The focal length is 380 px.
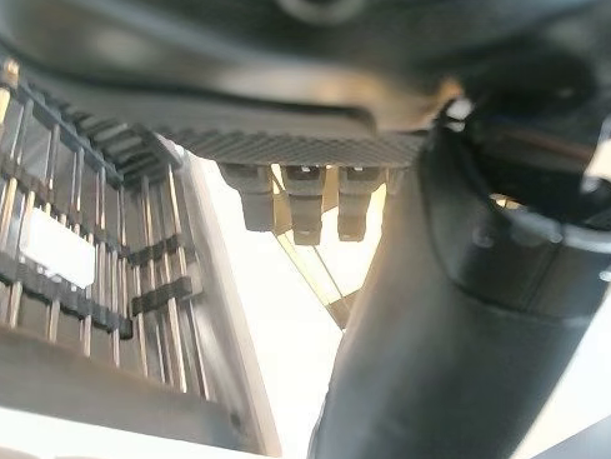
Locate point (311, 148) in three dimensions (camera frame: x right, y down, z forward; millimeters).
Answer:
(1, -15, 74)

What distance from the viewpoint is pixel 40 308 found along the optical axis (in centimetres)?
27.2

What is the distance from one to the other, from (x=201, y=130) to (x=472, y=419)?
0.067m

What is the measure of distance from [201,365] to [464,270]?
0.307 m

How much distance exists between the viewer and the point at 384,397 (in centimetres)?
6.5

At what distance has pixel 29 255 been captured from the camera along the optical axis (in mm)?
282

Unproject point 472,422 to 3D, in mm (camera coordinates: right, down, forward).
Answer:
(29, 33, 59)

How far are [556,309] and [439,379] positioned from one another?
0.021 m

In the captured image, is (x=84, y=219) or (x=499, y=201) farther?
(x=84, y=219)

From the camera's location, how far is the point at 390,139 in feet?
0.219

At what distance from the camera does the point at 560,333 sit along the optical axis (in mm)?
50

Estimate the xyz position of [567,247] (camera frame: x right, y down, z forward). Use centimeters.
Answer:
(3.4, 0.2, 4.6)

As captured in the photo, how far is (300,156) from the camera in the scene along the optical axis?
7.9cm

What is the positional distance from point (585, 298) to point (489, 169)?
0.023 m

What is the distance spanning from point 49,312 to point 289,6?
29.7 cm

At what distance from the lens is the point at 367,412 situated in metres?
0.069

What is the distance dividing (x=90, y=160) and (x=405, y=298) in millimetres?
467

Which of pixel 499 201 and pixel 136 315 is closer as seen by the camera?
pixel 499 201

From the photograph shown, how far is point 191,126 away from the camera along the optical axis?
0.218ft

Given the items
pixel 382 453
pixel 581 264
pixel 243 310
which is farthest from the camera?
pixel 243 310

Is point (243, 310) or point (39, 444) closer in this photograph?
point (39, 444)

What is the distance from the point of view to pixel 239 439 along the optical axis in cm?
27.2

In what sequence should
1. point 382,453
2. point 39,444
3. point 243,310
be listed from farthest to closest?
point 243,310
point 39,444
point 382,453
